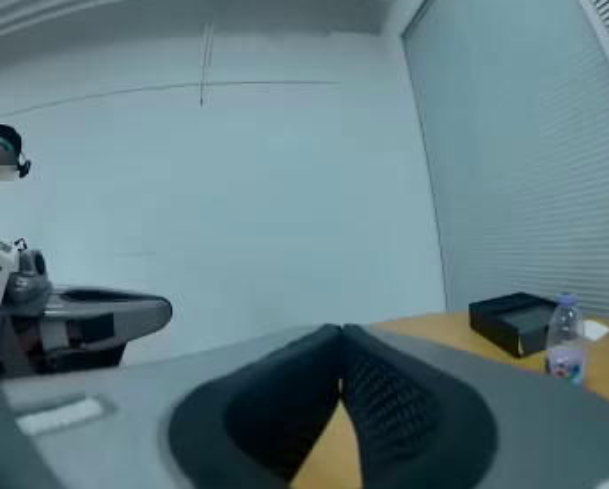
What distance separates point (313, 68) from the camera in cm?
167.2

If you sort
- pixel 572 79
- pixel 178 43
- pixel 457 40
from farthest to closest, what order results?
1. pixel 178 43
2. pixel 457 40
3. pixel 572 79

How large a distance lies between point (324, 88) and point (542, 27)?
4.630ft

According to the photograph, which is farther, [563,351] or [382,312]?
[382,312]

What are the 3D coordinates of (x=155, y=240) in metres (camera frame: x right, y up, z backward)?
(-0.916, -0.003, -1.582)

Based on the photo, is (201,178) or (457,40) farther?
(201,178)

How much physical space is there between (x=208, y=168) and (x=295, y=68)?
3.106 ft

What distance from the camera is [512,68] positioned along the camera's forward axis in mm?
708

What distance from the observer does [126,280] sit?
1.56m

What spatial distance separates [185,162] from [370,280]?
1.38 metres

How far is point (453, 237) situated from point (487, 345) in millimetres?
819

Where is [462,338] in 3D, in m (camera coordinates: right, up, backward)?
(0.460, -0.301, -0.717)

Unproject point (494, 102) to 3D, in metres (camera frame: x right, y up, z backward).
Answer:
(0.806, 0.582, -0.852)

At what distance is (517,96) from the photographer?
727mm

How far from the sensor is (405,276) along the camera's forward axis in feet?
5.45

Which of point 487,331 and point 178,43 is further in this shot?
point 178,43

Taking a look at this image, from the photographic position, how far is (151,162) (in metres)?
1.58

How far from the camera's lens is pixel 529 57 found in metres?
0.61

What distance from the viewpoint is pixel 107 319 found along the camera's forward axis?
0.18 m

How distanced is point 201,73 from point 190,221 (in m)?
1.04

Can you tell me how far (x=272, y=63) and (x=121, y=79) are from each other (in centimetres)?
114.0

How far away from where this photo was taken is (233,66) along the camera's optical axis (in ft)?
5.34

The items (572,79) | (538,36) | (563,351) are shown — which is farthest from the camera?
(538,36)
